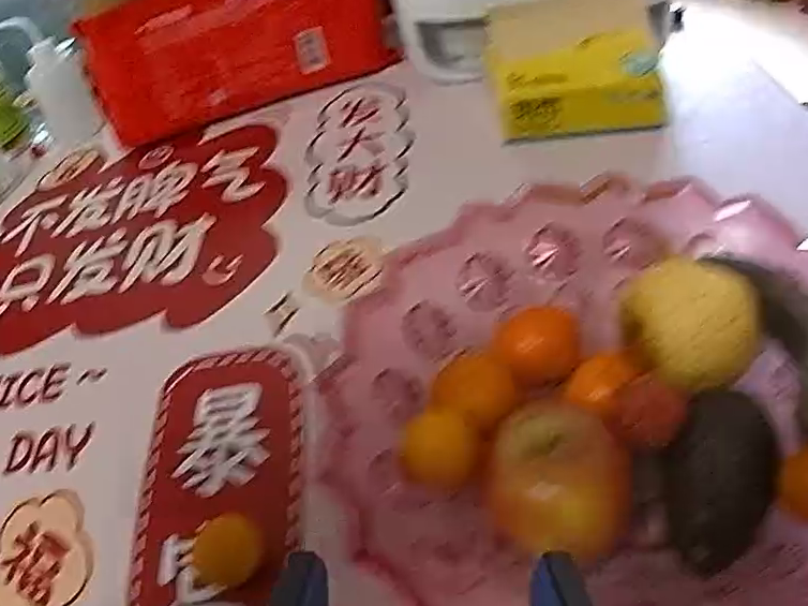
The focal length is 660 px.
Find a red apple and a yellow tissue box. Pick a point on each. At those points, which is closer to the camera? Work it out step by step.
Red apple: pixel (559, 471), depth ≈ 24.2 cm
Yellow tissue box: pixel (571, 63), depth ≈ 45.2 cm
Comparison: 24.2 < 45.2
Closer to the camera: red apple
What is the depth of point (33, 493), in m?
0.350
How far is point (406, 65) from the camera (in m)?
0.604
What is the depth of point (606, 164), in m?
0.458
